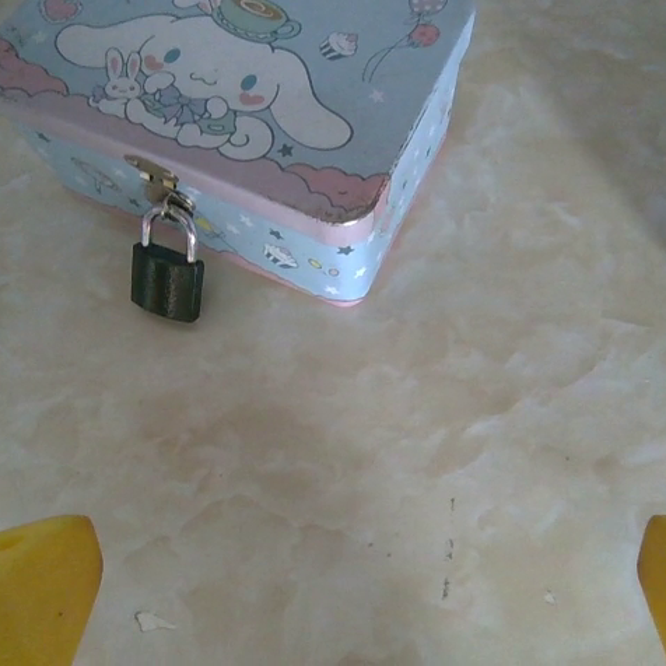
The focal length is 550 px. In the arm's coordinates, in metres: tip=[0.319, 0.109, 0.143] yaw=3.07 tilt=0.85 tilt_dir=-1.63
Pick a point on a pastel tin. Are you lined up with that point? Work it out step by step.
Pastel tin: at (244, 93)
Spot straight below the gripper: (377, 558)
Offset right in the picture ≈ -0.048 m
Offset up in the picture ≈ 0.164 m
Picture right, in the arm's axes = (cos(yaw), sin(yaw)) = (cos(3.07), sin(3.07)) = (-0.997, 0.072)
Picture up, in the arm's axes = (-sin(yaw), cos(yaw)) = (-0.072, -0.997)
Move = offset right * picture right + offset up * picture up = -0.048 * (-0.997, 0.072) + 0.164 * (-0.072, -0.997) = (0.036, -0.167) m
New position = tip + move = (0.319, 0.109) + (0.036, -0.167) = (0.355, -0.058) m
Length of the move = sqrt(0.036^2 + (-0.167)^2) = 0.171 m
Lined up (within 0.02 m)? 0.171 >= 0.02, so no
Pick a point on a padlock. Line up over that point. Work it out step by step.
Padlock: at (168, 279)
Spot straight below the gripper: (377, 558)
Offset right in the picture ≈ -0.088 m
Offset up in the picture ≈ 0.112 m
Picture right, in the arm's axes = (cos(yaw), sin(yaw)) = (cos(3.07), sin(3.07)) = (-0.997, 0.072)
Picture up, in the arm's axes = (-sin(yaw), cos(yaw)) = (-0.072, -0.997)
Move = offset right * picture right + offset up * picture up = -0.088 * (-0.997, 0.072) + 0.112 * (-0.072, -0.997) = (0.080, -0.118) m
New position = tip + move = (0.319, 0.109) + (0.080, -0.118) = (0.399, -0.009) m
Length of the move = sqrt(0.080^2 + (-0.118)^2) = 0.143 m
Lined up already (within 0.02 m)? 0.143 >= 0.02, so no
